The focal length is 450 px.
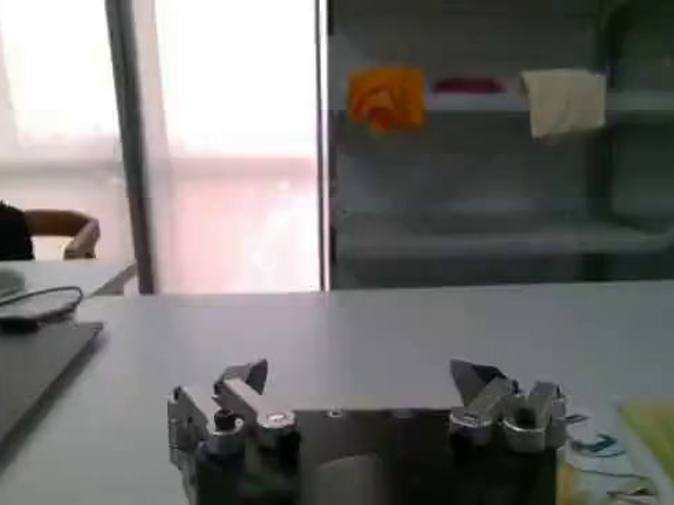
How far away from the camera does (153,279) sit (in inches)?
69.80

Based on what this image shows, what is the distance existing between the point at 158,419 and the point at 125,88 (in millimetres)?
1572

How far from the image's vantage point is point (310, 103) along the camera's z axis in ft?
5.31

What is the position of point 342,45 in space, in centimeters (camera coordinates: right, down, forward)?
(1.6, -64.6, 142.3)

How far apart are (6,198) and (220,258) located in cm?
83.1

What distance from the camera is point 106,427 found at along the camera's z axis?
1.073 ft

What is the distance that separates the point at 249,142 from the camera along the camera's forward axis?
1659mm

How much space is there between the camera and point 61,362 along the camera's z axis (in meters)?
0.39

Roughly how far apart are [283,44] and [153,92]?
0.50 metres

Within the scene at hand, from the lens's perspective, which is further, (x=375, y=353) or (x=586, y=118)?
(x=586, y=118)

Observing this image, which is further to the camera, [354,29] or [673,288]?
[354,29]

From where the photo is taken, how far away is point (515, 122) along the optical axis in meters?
1.47

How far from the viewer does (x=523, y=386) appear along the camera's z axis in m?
0.38

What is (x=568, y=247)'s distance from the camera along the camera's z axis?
1.20 meters

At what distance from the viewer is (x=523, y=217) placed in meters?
1.43

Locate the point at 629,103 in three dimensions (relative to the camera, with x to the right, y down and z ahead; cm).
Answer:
(73.8, -37.6, 114.6)

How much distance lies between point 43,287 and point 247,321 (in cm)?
33.9

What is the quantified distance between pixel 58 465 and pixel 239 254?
1490mm

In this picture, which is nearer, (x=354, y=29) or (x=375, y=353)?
(x=375, y=353)

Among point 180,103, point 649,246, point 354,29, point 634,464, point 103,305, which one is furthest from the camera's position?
point 180,103

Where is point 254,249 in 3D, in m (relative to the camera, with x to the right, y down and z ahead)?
(-0.319, -0.013, 1.754)

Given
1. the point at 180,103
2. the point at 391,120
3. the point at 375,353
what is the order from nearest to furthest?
the point at 375,353
the point at 391,120
the point at 180,103

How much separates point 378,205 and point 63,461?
4.237ft
